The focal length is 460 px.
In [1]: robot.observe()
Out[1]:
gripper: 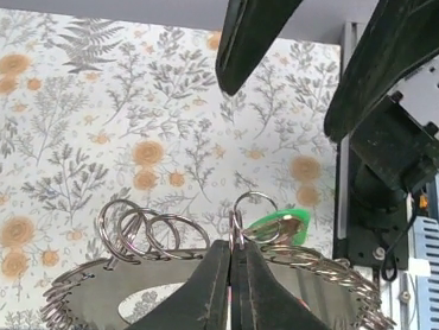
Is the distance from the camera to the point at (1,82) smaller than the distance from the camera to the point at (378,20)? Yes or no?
No.

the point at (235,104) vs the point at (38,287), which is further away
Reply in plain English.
Looks like the point at (235,104).

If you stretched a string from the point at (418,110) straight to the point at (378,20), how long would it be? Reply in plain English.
Around 35.4 cm.

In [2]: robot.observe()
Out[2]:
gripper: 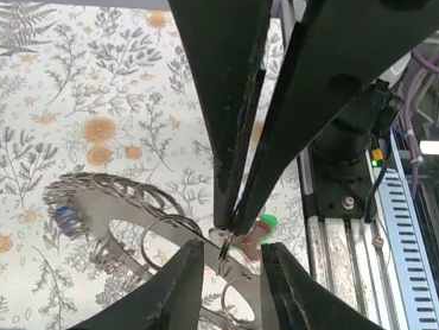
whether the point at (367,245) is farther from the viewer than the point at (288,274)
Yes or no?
Yes.

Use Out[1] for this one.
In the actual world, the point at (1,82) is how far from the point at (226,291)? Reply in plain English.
Looks like 66.9 cm.

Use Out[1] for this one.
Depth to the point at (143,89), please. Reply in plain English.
About 66.6 cm.

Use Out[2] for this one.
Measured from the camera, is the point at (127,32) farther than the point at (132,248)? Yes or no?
Yes.

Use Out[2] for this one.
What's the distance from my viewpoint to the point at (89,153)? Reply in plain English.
Roughly 55.0 cm from the viewpoint.

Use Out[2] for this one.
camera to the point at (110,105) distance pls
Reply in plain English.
Estimated at 59.9 cm.

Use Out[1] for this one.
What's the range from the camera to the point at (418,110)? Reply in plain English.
About 43.4 cm.

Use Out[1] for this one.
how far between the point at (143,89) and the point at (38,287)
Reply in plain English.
approx 30.4 cm

